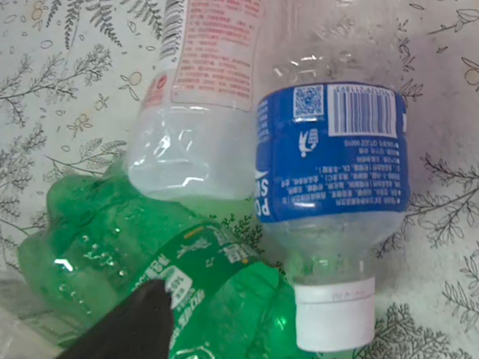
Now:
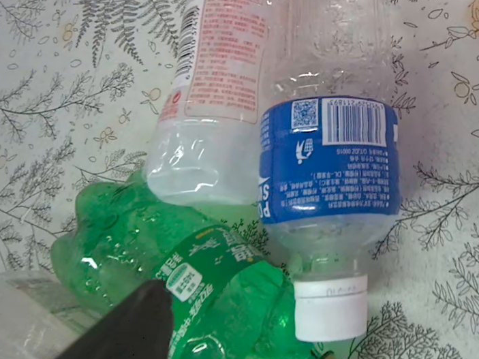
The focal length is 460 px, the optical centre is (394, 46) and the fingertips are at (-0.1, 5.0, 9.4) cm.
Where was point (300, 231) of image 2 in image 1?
[303, 230]
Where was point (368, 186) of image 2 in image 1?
[378, 182]
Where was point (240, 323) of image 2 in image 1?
[235, 333]
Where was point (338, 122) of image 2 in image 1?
[346, 111]
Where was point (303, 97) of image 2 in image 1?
[306, 82]
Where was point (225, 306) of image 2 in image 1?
[219, 314]
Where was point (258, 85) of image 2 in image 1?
[253, 69]
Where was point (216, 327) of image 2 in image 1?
[208, 337]
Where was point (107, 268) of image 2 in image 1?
[83, 270]
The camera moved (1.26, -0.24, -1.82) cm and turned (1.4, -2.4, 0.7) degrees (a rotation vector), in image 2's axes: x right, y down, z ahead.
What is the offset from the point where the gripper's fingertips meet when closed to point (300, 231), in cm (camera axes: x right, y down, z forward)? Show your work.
Same point in image 1: (303, 230)
Lens distortion: small
Without the rotation = (303, 230) rotated by (-1.4, 2.4, -0.7) degrees = (324, 243)
Shift in x = 324 - 300 = 24 px
Pixels from centre = 324 - 394 = -70 px
Depth = (focal length · move right - pixels from centre · move ahead) / shift = (460 · 1.26 - (-70) · (-1.82)) / 24 = (579.6 - 127.4) / 24 = 452.2 / 24 = 18.8 cm
Right of the camera ≈ -3.8 cm
Down from the camera ≈ 7.1 cm
From the fingertips = (right, down, depth) - fingertips = (-3.8, 7.1, 18.8) - (-0.1, 5.0, 9.4) = (-3.7, 2.1, 9.4) cm
If I closed now, would that point be between the fingertips? no
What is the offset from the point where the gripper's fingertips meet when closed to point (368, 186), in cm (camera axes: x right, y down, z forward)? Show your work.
Same point in image 1: (378, 182)
Lens distortion: small
Without the rotation = (378, 182) rotated by (-1.4, 2.4, -0.7) degrees = (399, 194)
Shift in x = 399 - 368 = 31 px
Pixels from centre = 399 - 394 = 5 px
Depth = (focal length · move right - pixels from centre · move ahead) / shift = (460 · 1.26 - 5 · (-1.82)) / 31 = (579.6 - (-9.1)) / 31 = 588.7 / 31 = 19.0 cm
Right of the camera ≈ -1.1 cm
Down from the camera ≈ 5.5 cm
From the fingertips = (right, down, depth) - fingertips = (-1.1, 5.5, 19.0) - (-0.1, 5.0, 9.4) = (-1.0, 0.5, 9.6) cm
If I closed now, would that point be between the fingertips? no
